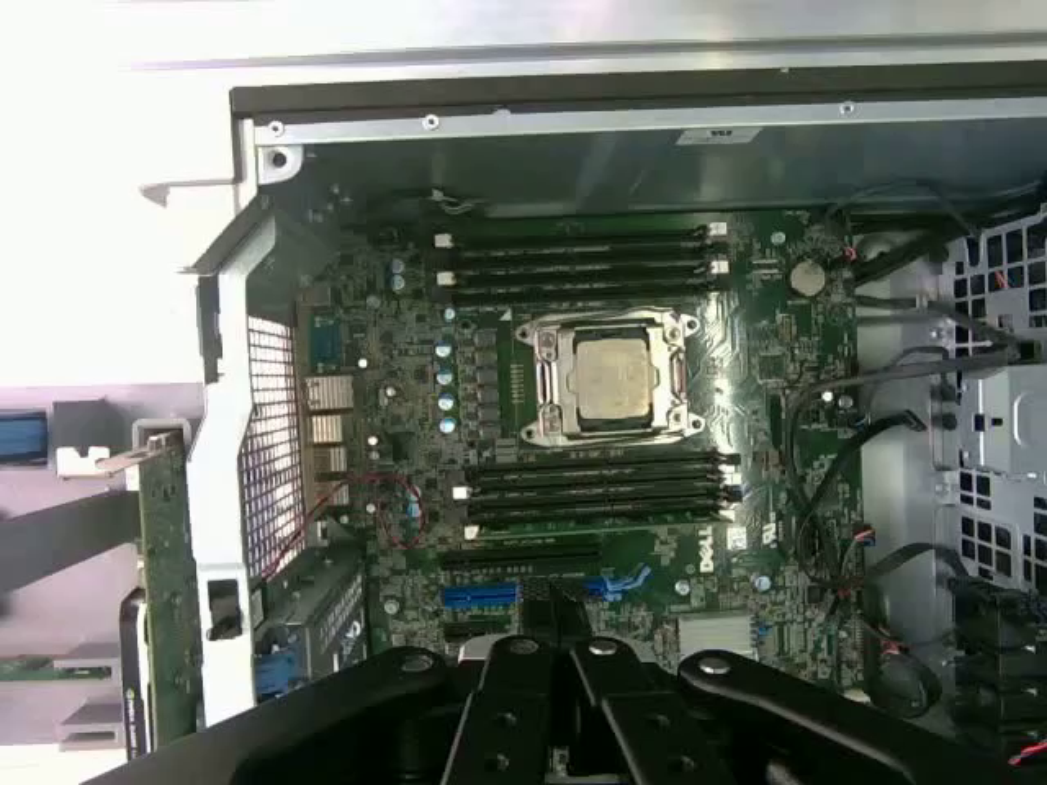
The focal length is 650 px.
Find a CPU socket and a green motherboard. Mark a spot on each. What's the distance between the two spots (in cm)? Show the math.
CPU socket: at (609, 368), depth ≈ 35.3 cm
Green motherboard: at (442, 339), depth ≈ 35.5 cm
Offset across the image ≈ 9.3 cm
Depth offset = 35.5 - 35.3 = 0.2 cm
Total distance = √(offset across the image² + depth offset²) = √(9.3² + 0.2²) = 9.3 cm
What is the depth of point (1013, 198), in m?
0.35
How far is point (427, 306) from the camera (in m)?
0.35
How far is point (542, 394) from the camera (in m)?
0.35
